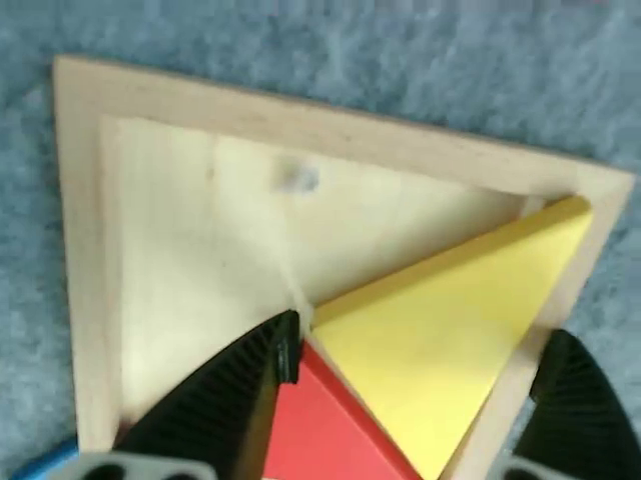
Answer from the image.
Q1. What's the distance to the square wooden tray at column 301, row 120 from the camera position (cm)? Just the number.
A1. 9.6

Q2. how far away is pixel column 576, row 289 from the camera in this shot
Use cm. Just the number.
A2. 10.7

Q3. Checking: how far is the yellow triangle at column 471, row 301 from the square wooden tray at column 301, row 120 (cm)? Just the number.
A3. 5.7

Q4. Tell me the distance between pixel column 453, row 177 and pixel column 279, row 16. Use cm. Just the number.
A4. 5.0

